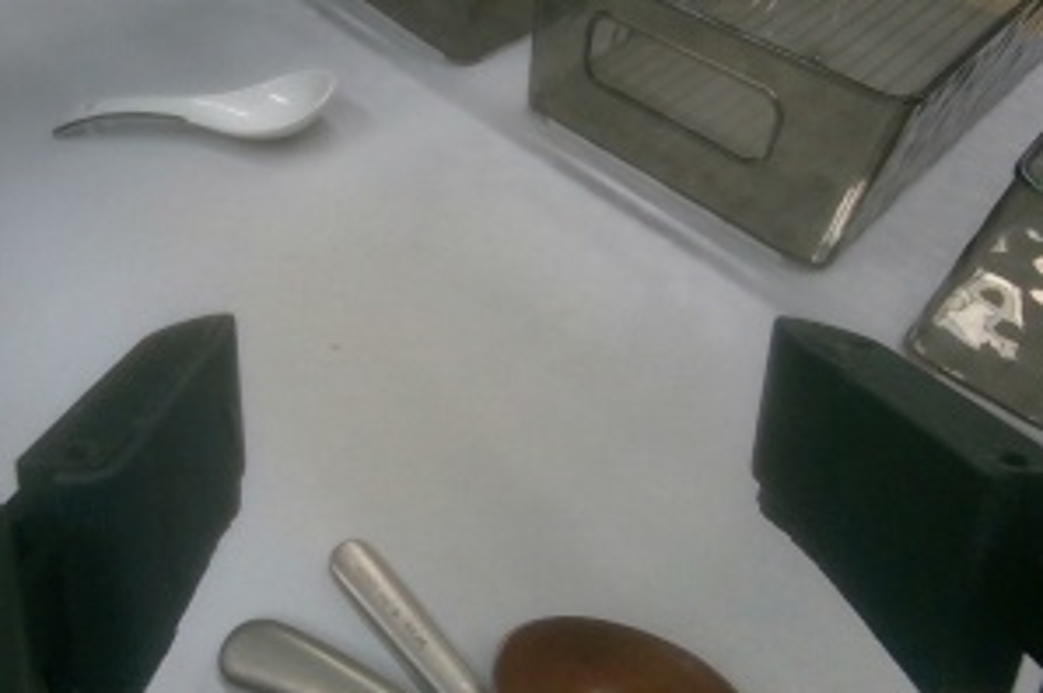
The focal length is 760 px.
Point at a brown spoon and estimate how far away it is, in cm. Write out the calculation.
Pixel: (586, 673)
Edges: (495, 672), (715, 672)
Size in the image = 715 - 495 = 220 px
Physical size ≈ 5.4 cm
Depth = focal length · physical size / size in the image = 760 · 5.4 / 220 = 18.7 cm
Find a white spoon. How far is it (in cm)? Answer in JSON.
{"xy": [267, 110], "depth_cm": 34.7}
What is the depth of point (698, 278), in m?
0.285
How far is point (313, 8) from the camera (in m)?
0.416
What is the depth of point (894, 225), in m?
0.299
